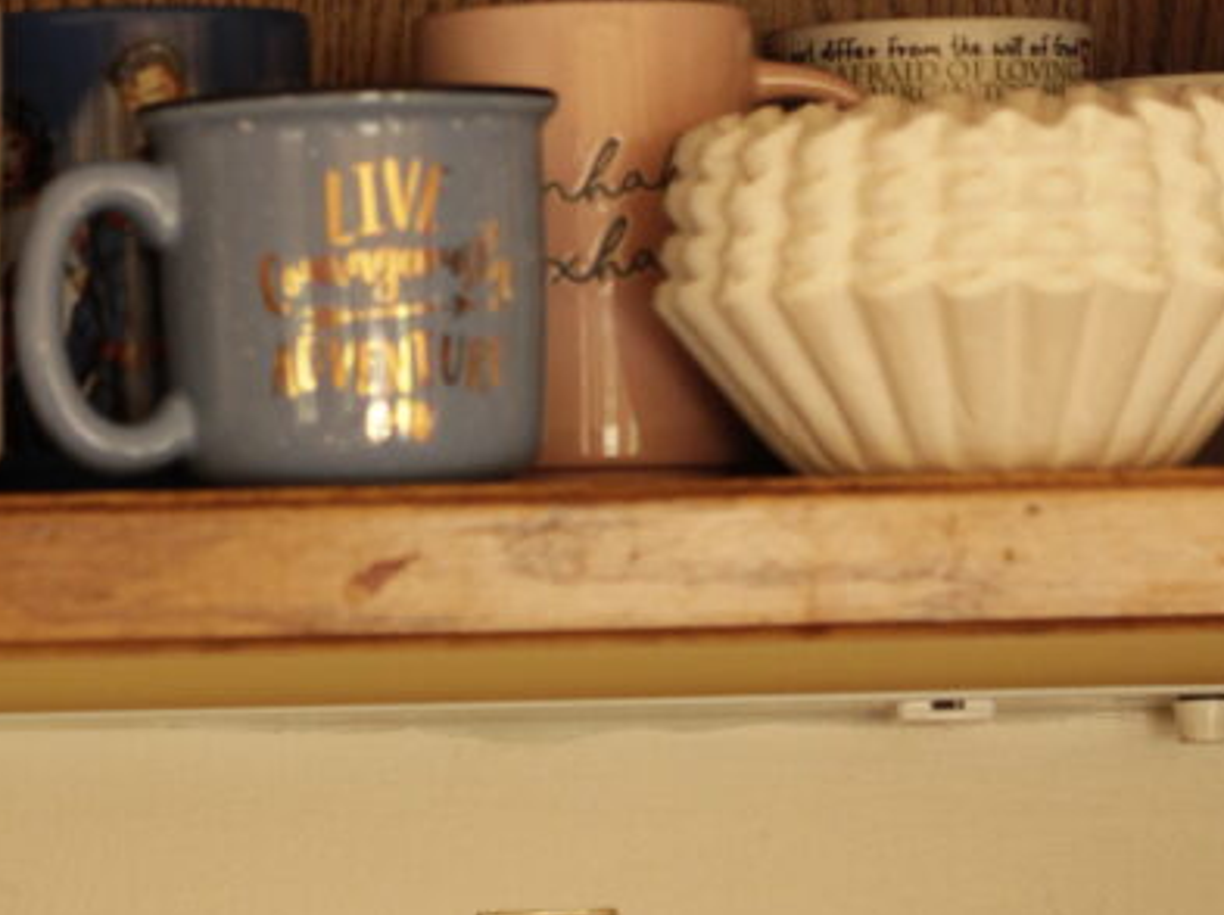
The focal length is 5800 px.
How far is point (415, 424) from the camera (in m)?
1.363
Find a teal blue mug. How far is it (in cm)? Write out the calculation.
Pixel: (316, 287)
Opposite edges: (17, 337), (534, 250)
Size in the image = sqrt((534 - 17)**2 + (337 - 250)**2) = 524 px
Actual size ~ 12.4 cm
Depth = focal length * actual size / size in the image = 5800 * 12.4 / 524 = 137.3 cm
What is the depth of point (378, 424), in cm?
136.3
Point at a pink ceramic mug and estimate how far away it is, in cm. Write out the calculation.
Pixel: (621, 200)
Opposite edges: (605, 4), (640, 462)
Size in the image = sqrt((640 - 605)**2 + (462 - 4)**2) = 459 px
Actual size ~ 11.3 cm
Depth = focal length * actual size / size in the image = 5800 * 11.3 / 459 = 142.8 cm
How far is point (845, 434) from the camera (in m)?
1.378
